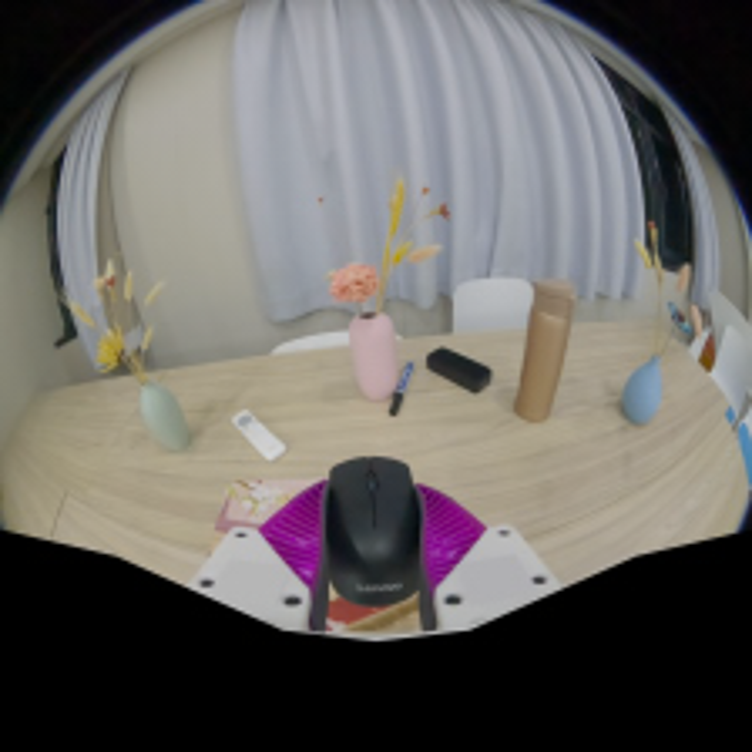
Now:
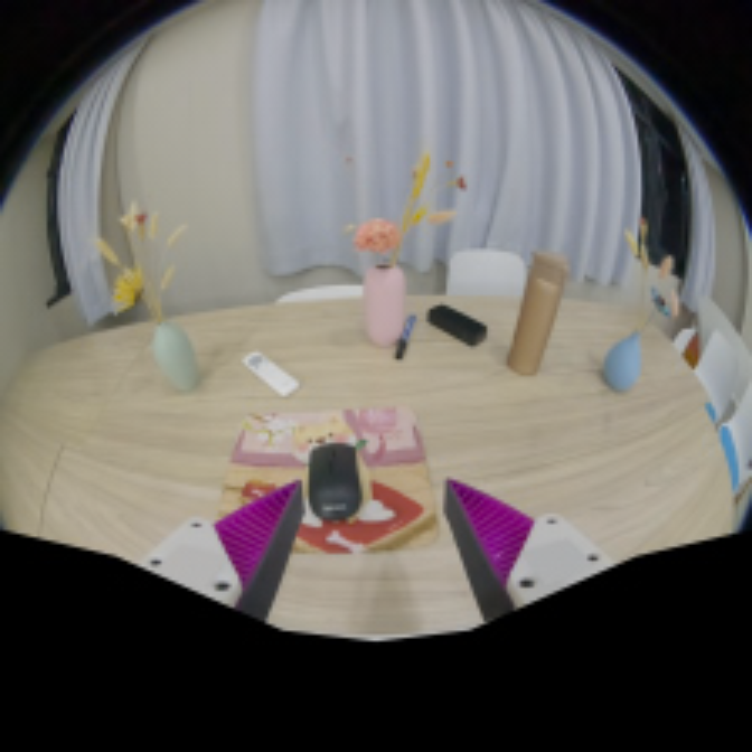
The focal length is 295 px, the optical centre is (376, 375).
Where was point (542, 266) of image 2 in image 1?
[545, 298]
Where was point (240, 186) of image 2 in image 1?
[233, 230]
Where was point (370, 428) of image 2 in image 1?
hidden
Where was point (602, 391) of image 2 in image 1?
[621, 427]
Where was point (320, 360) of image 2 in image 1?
[310, 419]
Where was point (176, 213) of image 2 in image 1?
[173, 259]
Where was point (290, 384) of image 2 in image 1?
[277, 447]
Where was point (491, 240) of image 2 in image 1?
[495, 266]
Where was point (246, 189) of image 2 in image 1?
[240, 233]
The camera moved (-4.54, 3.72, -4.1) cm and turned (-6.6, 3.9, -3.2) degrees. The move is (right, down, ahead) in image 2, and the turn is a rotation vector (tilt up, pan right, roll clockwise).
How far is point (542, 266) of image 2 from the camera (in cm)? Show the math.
Same point in image 1: (545, 298)
Lens distortion: too large to triangulate
Depth: about 36.1 cm
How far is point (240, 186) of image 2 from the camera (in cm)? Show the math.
Same point in image 1: (233, 230)
Lens distortion: too large to triangulate
Depth: about 80.9 cm
